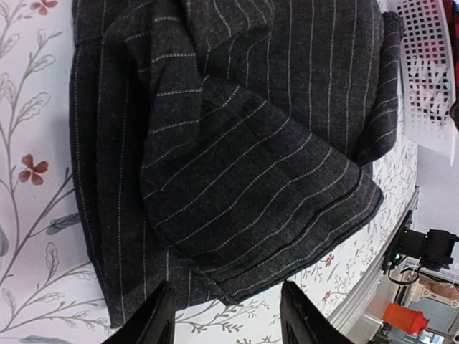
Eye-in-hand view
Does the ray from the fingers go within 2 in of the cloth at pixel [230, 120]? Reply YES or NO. NO
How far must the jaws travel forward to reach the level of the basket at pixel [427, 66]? 10.6 in
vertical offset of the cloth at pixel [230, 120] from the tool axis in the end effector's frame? Up 2.5 in
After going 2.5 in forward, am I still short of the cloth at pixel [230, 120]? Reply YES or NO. NO
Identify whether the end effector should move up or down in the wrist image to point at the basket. Up
